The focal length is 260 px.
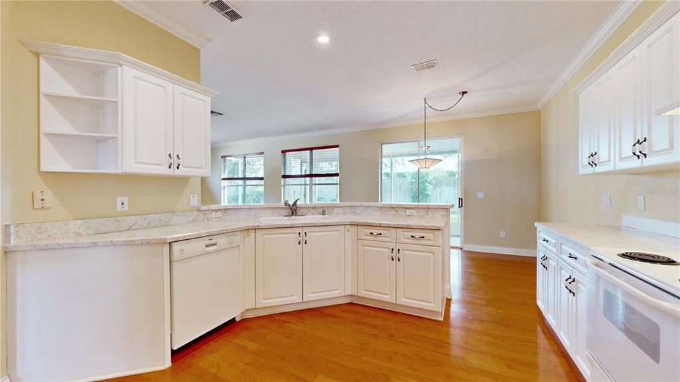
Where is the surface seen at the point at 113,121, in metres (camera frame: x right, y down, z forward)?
(-1.66, -0.51, 1.88)

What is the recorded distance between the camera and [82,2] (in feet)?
6.14

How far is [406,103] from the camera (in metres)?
4.55

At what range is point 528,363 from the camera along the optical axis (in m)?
1.79

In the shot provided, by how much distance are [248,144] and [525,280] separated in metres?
7.24

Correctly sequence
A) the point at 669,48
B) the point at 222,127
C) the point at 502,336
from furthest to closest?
the point at 222,127, the point at 502,336, the point at 669,48

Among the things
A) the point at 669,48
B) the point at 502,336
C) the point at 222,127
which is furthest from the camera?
the point at 222,127

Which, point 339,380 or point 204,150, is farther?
point 204,150

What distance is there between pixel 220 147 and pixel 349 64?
641 centimetres

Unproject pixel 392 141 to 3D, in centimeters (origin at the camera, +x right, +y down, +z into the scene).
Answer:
(121, -112, 588)

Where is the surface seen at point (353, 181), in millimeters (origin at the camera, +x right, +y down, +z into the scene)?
(338, -231, 6379)

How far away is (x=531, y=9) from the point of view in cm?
212

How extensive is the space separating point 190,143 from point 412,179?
465 centimetres

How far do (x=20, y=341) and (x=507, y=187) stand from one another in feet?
19.9

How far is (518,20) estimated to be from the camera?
88.5 inches

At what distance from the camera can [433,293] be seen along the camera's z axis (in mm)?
2352

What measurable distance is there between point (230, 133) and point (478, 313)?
21.7 ft

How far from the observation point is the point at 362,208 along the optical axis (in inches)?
123

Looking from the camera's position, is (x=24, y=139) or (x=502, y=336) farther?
(x=502, y=336)

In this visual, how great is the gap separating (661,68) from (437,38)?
1606 millimetres

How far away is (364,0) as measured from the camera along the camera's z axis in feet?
6.64

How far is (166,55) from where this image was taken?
2.33 m

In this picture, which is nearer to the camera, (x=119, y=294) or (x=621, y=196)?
(x=119, y=294)
